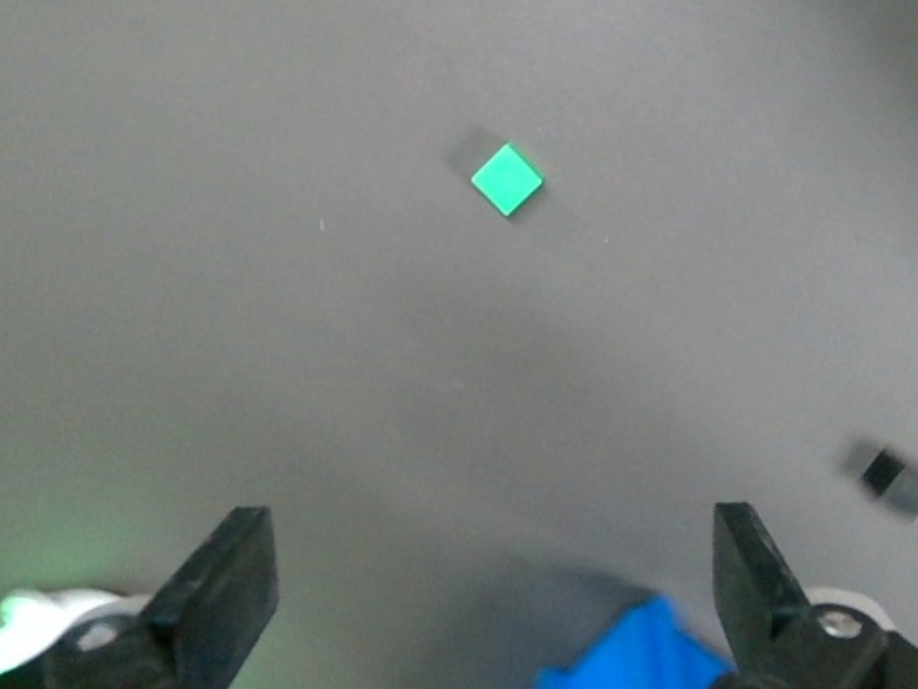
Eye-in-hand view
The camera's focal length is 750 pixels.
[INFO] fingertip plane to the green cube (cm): 36.3
